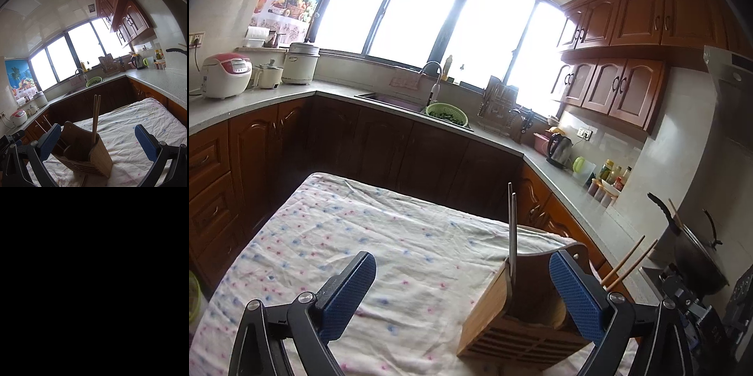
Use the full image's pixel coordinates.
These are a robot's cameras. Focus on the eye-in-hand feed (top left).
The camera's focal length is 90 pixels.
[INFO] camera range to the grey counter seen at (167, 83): 43 cm
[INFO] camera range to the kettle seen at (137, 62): 120 cm
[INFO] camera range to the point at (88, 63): 182 cm
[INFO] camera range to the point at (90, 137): 19 cm
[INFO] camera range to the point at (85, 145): 20 cm
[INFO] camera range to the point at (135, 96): 111 cm
